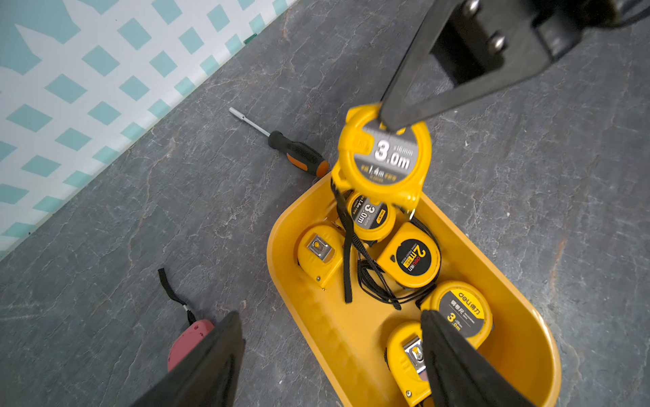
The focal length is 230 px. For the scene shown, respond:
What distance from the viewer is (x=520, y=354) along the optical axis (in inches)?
7.89

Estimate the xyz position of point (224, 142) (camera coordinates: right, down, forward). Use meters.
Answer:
(-0.165, -0.080, 0.360)

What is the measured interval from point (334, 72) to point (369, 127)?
0.286 metres

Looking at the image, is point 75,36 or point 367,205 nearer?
point 367,205

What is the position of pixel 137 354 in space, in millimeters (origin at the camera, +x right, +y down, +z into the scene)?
(-239, 183, 283)

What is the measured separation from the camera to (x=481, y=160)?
11.28 inches

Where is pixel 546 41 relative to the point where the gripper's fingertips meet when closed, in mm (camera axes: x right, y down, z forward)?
(101, -118, 10)

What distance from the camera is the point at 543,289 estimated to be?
236mm

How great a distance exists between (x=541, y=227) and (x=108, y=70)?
609 millimetres

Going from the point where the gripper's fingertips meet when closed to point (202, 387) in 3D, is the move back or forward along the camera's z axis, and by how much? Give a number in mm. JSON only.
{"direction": "back", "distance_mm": 26}

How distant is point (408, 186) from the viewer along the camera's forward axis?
0.405 feet

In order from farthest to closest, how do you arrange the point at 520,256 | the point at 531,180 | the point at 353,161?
the point at 531,180, the point at 520,256, the point at 353,161

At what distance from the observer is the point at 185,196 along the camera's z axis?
1.119 ft

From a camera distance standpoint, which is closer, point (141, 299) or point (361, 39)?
point (141, 299)

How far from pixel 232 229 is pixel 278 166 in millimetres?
104

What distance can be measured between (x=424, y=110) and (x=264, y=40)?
40.3 cm

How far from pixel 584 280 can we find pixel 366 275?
221 mm

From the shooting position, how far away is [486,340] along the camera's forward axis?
22.6 cm

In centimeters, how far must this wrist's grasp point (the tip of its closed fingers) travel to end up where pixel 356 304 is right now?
17.6

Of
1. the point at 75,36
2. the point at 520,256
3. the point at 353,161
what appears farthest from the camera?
the point at 75,36

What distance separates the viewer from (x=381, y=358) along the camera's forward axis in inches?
9.38

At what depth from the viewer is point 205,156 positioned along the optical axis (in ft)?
1.174

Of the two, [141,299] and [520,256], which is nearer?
[520,256]

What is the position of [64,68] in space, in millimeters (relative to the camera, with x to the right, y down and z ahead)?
(-357, -162, 306)

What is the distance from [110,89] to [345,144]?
1.442 feet

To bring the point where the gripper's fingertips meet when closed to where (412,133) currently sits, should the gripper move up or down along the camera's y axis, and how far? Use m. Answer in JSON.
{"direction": "up", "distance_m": 0.085}

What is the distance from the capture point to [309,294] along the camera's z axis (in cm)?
25.3
